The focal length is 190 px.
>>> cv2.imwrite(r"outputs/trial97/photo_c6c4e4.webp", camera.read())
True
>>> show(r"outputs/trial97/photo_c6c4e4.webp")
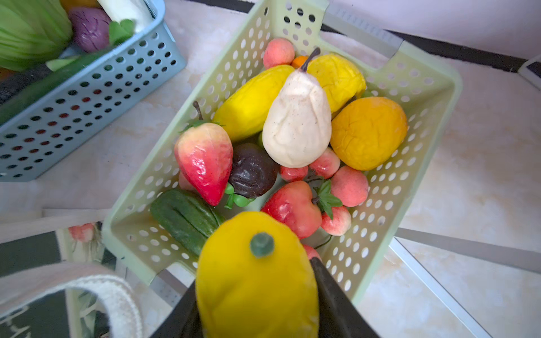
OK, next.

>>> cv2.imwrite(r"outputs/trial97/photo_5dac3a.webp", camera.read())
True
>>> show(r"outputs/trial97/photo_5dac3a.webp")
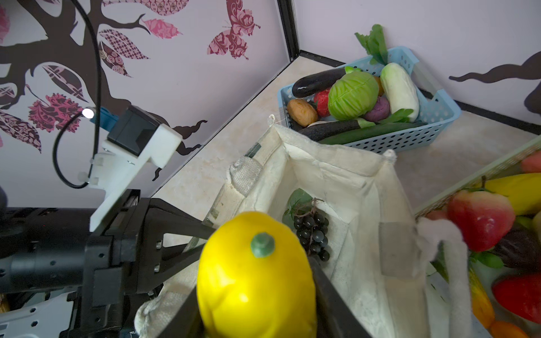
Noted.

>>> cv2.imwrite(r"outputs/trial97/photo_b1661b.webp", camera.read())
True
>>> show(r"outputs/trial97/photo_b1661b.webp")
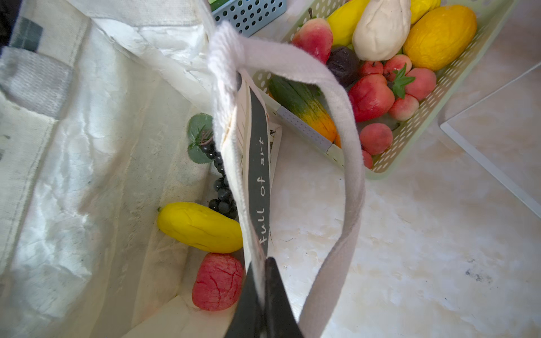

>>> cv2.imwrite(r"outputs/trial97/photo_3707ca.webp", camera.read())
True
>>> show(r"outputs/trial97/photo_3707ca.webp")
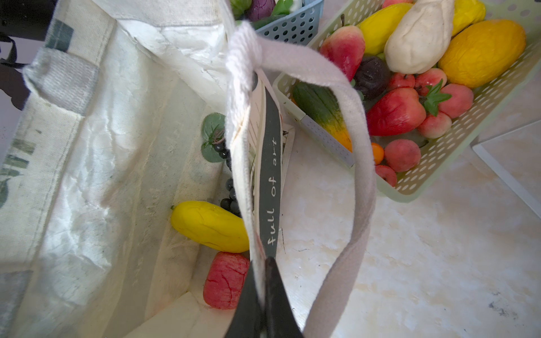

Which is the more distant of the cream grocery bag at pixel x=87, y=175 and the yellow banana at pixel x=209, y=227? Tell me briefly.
Looks like the yellow banana.
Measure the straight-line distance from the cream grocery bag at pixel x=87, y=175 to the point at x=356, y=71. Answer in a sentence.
It's about 12.6 inches.
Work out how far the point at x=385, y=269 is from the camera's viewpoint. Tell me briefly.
Approximately 10.1 inches.
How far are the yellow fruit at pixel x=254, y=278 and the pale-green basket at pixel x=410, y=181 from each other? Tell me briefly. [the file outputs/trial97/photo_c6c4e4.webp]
Approximately 6.4 inches.
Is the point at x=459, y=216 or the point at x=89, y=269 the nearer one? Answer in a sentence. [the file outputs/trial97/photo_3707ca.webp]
It looks like the point at x=89, y=269 is nearer.
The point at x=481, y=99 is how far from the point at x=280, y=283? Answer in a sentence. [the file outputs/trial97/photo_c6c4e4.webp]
The distance is about 14.3 inches.
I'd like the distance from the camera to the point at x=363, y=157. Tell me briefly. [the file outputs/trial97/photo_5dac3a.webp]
6.4 inches or so.
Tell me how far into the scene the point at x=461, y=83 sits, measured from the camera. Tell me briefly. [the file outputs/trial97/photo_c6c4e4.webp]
6.7 inches or so.
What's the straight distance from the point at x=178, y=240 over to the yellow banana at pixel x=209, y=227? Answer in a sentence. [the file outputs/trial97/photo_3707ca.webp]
I get 2.5 inches.
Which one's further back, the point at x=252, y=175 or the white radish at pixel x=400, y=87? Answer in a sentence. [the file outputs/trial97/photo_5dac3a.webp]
It's the white radish at pixel x=400, y=87.
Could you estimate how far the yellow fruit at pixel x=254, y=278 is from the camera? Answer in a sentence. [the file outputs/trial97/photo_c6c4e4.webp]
I'd say 2.5 inches.
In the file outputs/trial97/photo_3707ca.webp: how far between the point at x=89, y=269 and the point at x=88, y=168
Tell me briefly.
Roughly 3.2 inches.
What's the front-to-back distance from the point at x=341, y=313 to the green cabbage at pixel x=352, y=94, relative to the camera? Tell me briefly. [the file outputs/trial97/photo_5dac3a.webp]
11.7 inches, approximately.
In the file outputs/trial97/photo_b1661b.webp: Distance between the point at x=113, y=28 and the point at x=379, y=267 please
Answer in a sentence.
It comes to 14.7 inches.
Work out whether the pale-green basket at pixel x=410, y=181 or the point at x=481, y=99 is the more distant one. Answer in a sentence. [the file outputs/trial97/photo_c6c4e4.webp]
The point at x=481, y=99 lies farther out.
